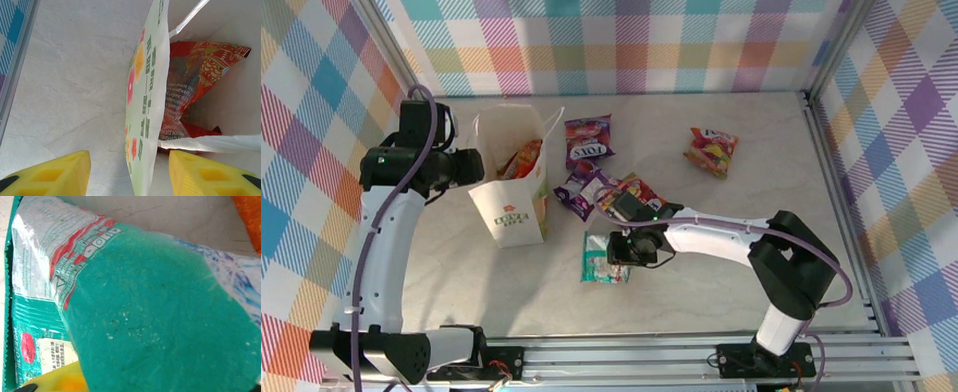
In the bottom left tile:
Prompt: Give me the depth of pixel (x=223, y=235). Answer in cm.
Response: 8.9 centimeters

Prompt: Let me know the depth of pixel (x=42, y=381). Answer in cm.
Response: 6.7 centimeters

Prompt: Find the distance between pixel (x=53, y=246) and the camera. Answer in cm.
Response: 8.3 centimeters

Prompt: need distance pixel (x=223, y=235) to pixel (x=144, y=273)
Answer in cm.
Response: 5.0 centimeters

Prompt: What's the camera depth reading for pixel (x=32, y=216)? Answer in cm.
Response: 9.5 centimeters

